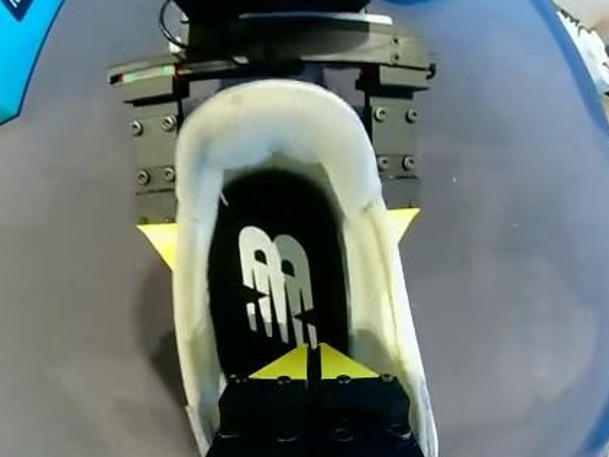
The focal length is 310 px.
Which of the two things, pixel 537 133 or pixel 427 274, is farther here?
pixel 537 133

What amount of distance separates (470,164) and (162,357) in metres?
0.24

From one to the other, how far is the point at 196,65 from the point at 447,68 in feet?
0.64

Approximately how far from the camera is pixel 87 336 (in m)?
0.15

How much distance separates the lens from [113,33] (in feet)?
0.58

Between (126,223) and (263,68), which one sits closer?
(263,68)

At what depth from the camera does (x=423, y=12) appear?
0.675 feet

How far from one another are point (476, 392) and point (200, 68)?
0.25m

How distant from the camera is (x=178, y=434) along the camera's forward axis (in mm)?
150

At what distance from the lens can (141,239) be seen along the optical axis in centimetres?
16.3

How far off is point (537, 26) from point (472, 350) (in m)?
0.38

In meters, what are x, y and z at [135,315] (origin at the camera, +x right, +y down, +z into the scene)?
(-0.101, 0.052, 0.157)

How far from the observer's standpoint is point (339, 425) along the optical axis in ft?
0.22

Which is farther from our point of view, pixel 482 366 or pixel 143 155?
pixel 482 366

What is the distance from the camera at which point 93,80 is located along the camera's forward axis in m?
0.17

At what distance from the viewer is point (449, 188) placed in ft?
0.61

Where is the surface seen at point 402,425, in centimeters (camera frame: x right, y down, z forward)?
(2.6, 5.3, 6.6)

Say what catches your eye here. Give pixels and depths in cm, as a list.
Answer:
- black insole (275, 278): 12.6 cm
